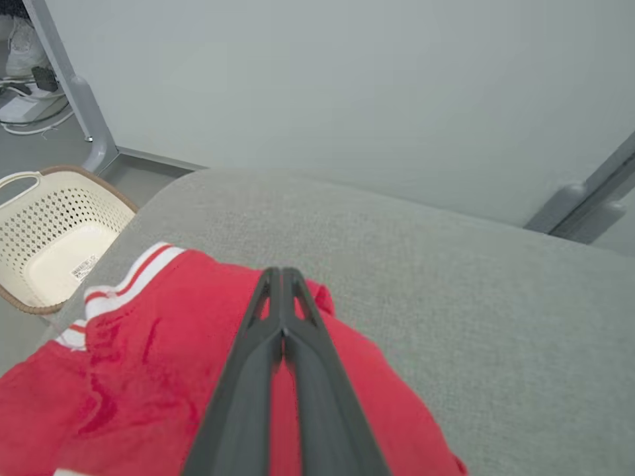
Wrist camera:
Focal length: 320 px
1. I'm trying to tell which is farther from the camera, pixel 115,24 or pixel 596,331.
Pixel 115,24
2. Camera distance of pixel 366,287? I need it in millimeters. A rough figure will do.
228mm
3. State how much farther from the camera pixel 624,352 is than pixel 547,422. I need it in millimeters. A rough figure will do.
37mm
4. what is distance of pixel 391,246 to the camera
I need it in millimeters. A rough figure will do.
255mm
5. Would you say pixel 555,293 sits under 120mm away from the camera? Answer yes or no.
No
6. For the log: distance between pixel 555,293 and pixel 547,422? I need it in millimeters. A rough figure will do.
100mm
